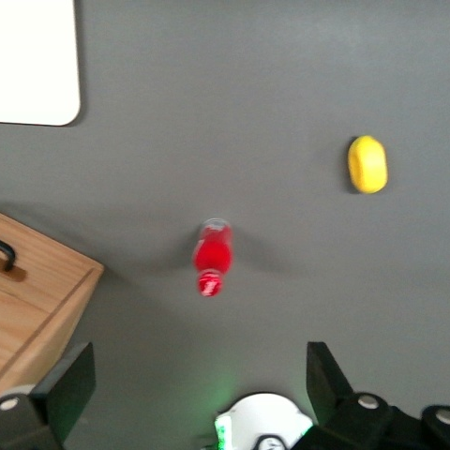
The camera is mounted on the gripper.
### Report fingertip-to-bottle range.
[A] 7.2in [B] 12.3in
B

